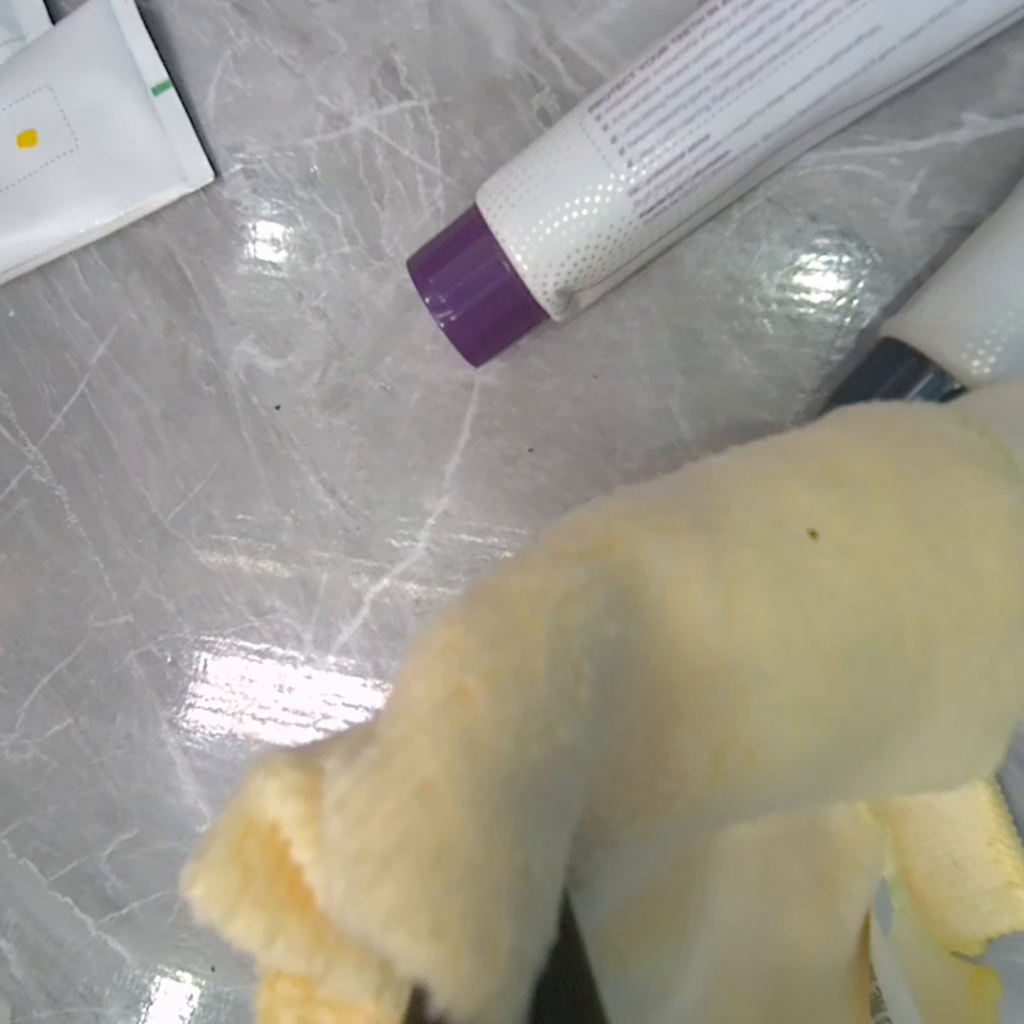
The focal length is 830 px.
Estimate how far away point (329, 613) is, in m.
0.207
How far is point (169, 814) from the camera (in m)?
0.220
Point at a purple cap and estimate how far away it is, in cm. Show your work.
Location: (477, 299)
Opposite edges: (437, 234), (508, 345)
Size in the image = √((508 - 437)² + (345 - 234)²) = 132 px
Actual size ≈ 2.5 cm
Depth = focal length × actual size / size in the image = 830 × 2.5 / 132 = 15.7 cm
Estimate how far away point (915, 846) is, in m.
0.166
